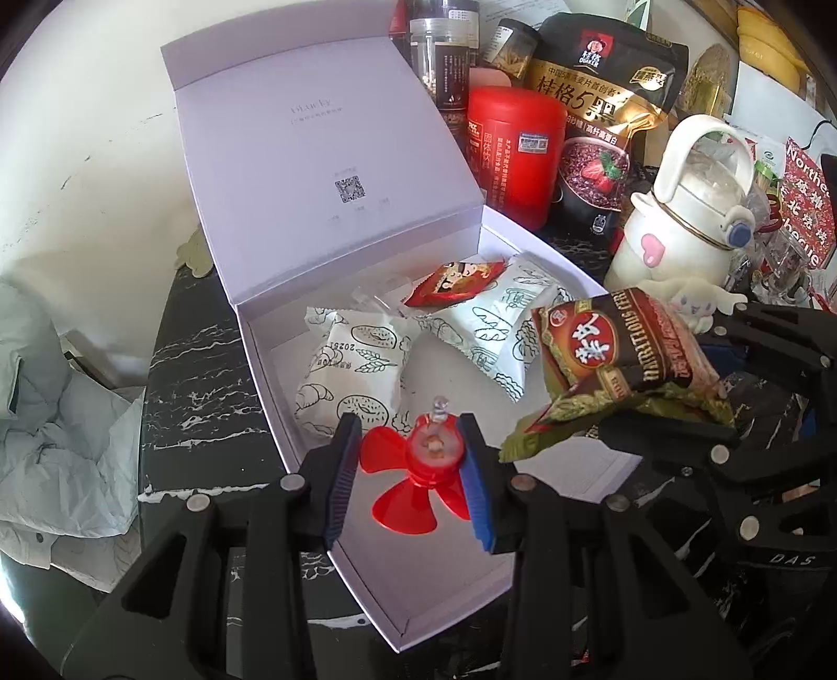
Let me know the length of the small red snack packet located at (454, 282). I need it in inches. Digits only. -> 3.2
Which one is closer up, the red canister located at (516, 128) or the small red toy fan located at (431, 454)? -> small red toy fan
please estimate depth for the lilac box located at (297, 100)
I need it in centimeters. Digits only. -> 20.6
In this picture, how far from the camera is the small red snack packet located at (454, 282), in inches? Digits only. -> 9.4
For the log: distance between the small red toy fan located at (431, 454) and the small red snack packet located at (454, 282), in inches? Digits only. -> 6.4
